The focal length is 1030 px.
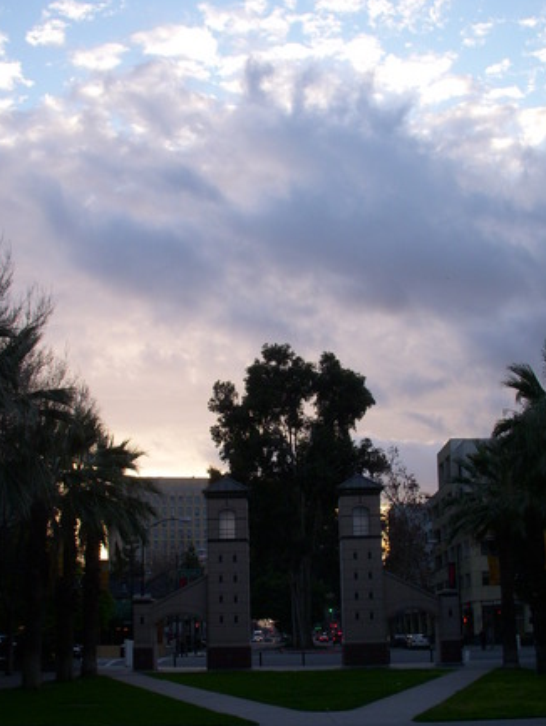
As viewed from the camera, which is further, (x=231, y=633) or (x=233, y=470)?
(x=233, y=470)

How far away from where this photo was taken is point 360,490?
47705mm

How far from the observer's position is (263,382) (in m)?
63.6

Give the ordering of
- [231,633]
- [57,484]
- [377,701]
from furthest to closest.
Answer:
[231,633] → [57,484] → [377,701]

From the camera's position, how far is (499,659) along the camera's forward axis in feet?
169

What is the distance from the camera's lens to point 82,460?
4046 cm

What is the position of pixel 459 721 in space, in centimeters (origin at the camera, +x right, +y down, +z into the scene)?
(366, 705, 1995)

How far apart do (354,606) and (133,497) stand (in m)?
11.4

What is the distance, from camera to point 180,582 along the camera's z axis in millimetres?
68536

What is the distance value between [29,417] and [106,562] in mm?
26120

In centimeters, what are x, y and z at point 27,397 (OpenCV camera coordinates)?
(-684, 97, 2890)

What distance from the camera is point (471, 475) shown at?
45.1 metres

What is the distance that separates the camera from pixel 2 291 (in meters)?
28.5

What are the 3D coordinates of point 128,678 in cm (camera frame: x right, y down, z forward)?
(-578, 1259, 4078)

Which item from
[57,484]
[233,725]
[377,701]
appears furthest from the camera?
[57,484]

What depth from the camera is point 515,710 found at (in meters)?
21.5

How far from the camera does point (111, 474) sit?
131ft

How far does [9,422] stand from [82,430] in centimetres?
1120

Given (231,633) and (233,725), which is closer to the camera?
(233,725)

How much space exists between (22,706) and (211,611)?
20.7m

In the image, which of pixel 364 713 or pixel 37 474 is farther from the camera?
pixel 37 474

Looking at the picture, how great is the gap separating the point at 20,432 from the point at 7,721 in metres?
9.00

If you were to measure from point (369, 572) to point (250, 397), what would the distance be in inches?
755
